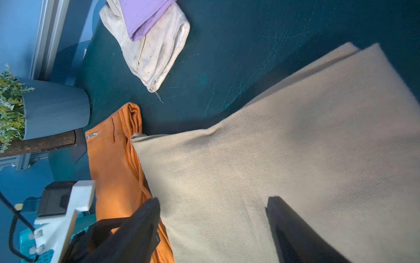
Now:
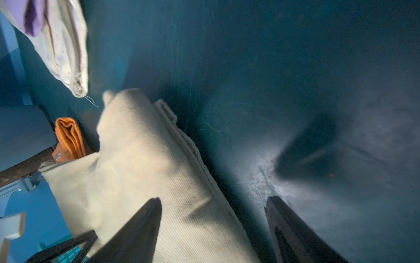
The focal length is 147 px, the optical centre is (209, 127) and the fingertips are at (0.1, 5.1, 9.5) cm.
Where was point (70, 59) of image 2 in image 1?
[159, 64]
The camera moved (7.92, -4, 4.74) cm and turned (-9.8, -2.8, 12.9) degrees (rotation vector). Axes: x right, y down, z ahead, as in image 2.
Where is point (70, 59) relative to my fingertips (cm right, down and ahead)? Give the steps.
Match in image 1: (159, 64)
Lens distortion: small
Without the rotation = (159, 64) rotated by (9.8, 2.8, -12.9) degrees = (146, 47)
Shift in x = 146 - 70 = 76 px
Pixels from centre = 146 - 209 = -63 px
Depth = (focal length * move right - pixels from centre * move ahead) / shift = (147 * 7.92 - (-63) * 4.74) / 76 = (1164.24 - (-298.62)) / 76 = 1462.86 / 76 = 19.2 cm
Right of the camera ≈ -18.1 cm
Down from the camera ≈ -8.2 cm
Offset = (right, down, depth) - fingertips = (-18.1, -8.2, 19.2) - (0.1, 5.1, 9.5) = (-18.2, -13.3, 9.7) cm
Between the fingers? no
